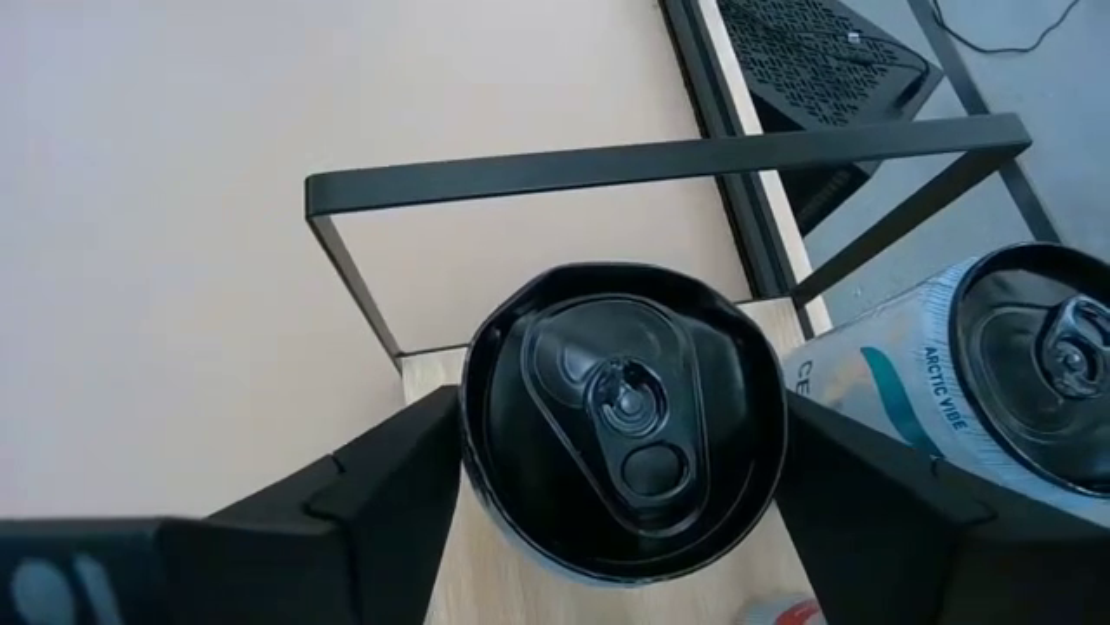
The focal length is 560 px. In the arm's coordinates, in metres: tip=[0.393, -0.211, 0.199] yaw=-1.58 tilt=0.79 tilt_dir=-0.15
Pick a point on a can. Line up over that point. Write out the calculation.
Can: pixel (621, 391)
Spot straight below the gripper: (612, 410)
Error right in the picture: about -0.003 m
Error up in the picture: about -0.002 m
Picture right, in the arm's axes = (cos(yaw), sin(yaw)) = (cos(-1.58), sin(-1.58)) = (-0.009, -1.000)
Picture up, in the arm's axes = (-sin(yaw), cos(yaw)) = (1.000, -0.009)
Move = error right * picture right + error up * picture up = -0.003 * (-0.009, -1.000) + (-0.002) * (1.000, -0.009) = (-0.002, 0.003) m
Target = tip + move = (0.393, -0.211) + (-0.002, 0.003) = (0.391, -0.208) m
Distance to move = sqrt((-0.002)^2 + 0.003^2) = 0.004 m
Lined up to begin with (within 0.02 m)? 0.004 < 0.02, so yes
